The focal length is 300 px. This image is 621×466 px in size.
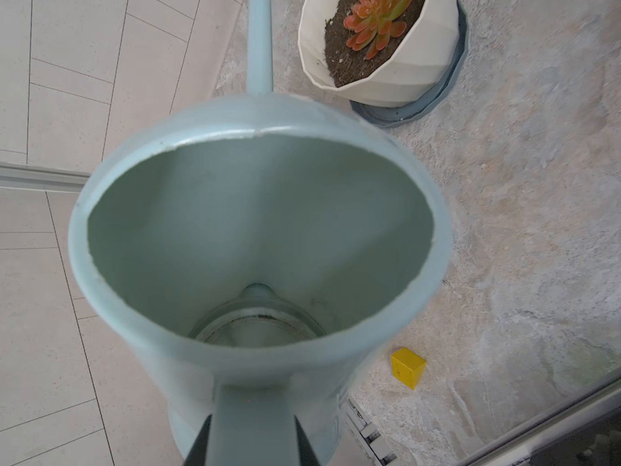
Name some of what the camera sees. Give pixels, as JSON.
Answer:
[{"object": "watering can", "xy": [255, 230]}]

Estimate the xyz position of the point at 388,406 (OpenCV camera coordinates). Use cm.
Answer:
(9.8, 21.6, 41.3)

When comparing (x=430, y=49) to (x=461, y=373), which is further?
(x=461, y=373)

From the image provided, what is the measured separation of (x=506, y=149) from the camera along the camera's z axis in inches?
13.80

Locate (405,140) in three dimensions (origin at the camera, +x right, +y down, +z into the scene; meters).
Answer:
(0.110, -0.104, 0.406)

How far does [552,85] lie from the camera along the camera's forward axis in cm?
33.2

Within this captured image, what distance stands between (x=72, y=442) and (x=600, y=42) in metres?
0.608

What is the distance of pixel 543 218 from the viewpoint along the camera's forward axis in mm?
333

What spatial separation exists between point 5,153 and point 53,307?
12.12 inches

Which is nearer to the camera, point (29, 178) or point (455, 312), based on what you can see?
point (455, 312)

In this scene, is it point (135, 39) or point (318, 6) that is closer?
point (318, 6)

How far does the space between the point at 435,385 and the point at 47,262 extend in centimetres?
56.5

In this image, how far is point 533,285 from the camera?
33.5 cm

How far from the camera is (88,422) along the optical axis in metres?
0.292

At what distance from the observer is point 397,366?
0.381 meters

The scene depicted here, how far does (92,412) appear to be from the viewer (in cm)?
30.0

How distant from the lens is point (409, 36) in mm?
274

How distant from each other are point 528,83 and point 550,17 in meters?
0.051
